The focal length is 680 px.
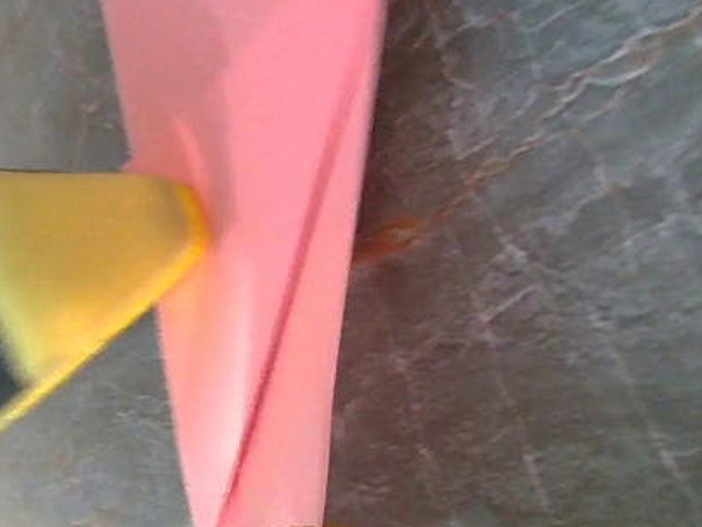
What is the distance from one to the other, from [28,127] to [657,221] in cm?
22.4

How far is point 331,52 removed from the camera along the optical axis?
12.0 centimetres

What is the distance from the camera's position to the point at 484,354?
0.10 m

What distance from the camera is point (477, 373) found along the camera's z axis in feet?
0.33

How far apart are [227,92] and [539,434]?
9.2 centimetres

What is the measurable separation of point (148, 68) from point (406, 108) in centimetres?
8.6

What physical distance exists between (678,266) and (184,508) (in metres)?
0.14

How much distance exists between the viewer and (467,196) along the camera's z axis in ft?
0.34

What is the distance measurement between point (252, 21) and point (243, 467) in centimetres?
9.2

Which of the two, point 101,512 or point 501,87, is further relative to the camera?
point 101,512

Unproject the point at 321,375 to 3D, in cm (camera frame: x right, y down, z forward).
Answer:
(-0.6, 2.1, 12.7)

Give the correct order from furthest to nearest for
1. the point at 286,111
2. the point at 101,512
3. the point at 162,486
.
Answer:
the point at 101,512, the point at 162,486, the point at 286,111

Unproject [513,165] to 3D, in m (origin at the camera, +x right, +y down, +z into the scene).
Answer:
(0.023, -0.013, 0.096)

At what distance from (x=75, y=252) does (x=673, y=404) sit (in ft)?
0.30

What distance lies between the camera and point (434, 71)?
0.11m

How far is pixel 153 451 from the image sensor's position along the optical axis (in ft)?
0.59

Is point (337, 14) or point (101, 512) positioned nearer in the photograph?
point (337, 14)

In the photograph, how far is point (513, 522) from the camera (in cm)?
9.8

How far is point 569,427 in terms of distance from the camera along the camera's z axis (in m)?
0.09

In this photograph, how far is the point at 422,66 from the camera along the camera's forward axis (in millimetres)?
107

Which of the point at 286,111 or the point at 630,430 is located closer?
the point at 630,430

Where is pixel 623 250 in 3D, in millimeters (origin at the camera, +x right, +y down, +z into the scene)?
(33, -1, 85)

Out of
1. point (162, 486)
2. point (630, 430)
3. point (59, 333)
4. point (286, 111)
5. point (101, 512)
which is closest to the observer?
point (630, 430)
